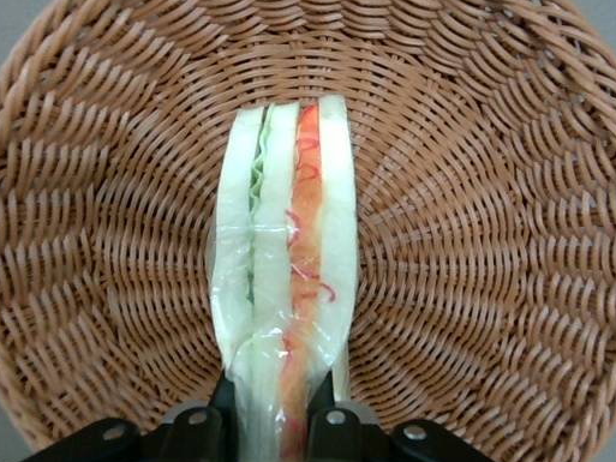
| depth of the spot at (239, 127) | 17.7 centimeters |
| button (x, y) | No button visible |
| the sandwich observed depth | 15.0 centimeters |
